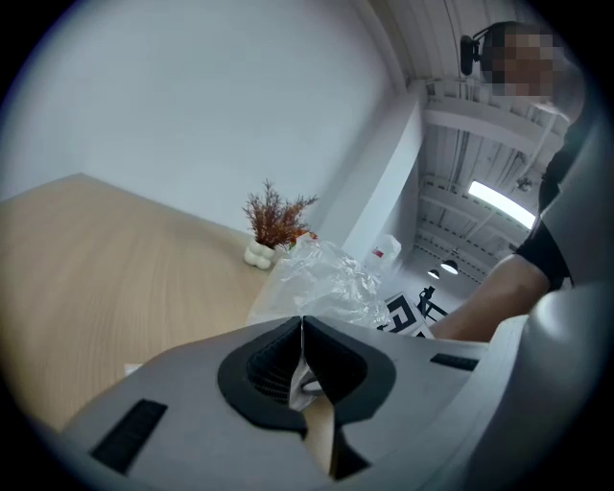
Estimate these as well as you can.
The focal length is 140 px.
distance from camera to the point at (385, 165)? 91.7 cm
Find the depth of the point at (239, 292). 30.6 cm
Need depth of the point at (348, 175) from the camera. 107.1 cm
